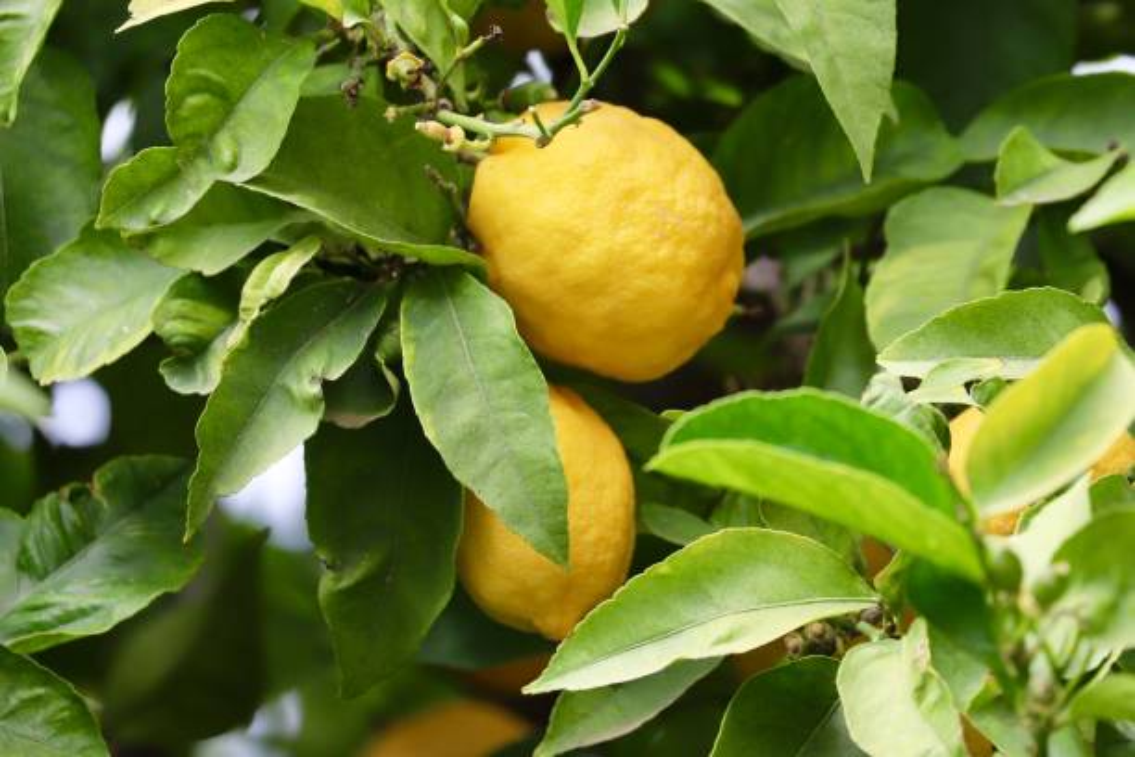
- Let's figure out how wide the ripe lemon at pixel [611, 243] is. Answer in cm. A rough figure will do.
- roughly 7cm
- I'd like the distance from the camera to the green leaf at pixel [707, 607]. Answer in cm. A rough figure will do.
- Approximately 75cm.
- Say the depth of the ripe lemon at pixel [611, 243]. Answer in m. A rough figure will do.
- Its depth is about 0.82m.
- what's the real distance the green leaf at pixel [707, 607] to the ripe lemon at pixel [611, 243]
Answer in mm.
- Approximately 120mm.
